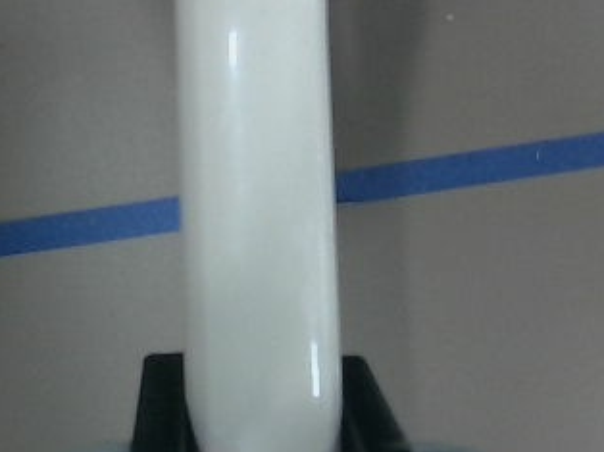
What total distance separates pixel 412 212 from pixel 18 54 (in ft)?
0.360

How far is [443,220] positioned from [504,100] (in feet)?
0.115

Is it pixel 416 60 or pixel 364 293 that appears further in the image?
pixel 364 293

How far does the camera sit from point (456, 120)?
236 millimetres

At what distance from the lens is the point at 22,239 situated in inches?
8.79

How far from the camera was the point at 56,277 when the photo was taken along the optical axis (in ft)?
0.754

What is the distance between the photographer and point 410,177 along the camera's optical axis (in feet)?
0.786

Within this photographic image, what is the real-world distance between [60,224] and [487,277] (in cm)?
11.8

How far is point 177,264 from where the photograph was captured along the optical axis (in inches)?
9.28

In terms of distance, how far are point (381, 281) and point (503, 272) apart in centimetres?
3.4

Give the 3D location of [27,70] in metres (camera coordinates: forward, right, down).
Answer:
(0.206, -0.065, -0.037)

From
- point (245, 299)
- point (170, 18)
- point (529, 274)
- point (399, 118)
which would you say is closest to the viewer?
point (245, 299)

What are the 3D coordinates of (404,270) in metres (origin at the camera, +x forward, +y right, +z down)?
(0.251, 0.028, 0.012)

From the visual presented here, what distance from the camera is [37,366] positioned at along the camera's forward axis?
0.239 metres

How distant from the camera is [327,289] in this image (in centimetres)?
13.9

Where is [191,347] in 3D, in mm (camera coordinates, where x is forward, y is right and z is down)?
(138, -17, 19)

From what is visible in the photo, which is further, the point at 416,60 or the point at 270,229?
the point at 416,60

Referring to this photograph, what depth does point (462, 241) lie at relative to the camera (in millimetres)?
251

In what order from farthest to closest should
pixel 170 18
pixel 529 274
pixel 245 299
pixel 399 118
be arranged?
pixel 529 274 > pixel 399 118 > pixel 170 18 > pixel 245 299

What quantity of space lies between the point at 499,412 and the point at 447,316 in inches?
1.54

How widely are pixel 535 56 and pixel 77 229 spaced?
0.124 m

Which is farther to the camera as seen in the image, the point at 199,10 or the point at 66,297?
the point at 66,297

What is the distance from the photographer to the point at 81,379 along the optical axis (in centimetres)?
24.4
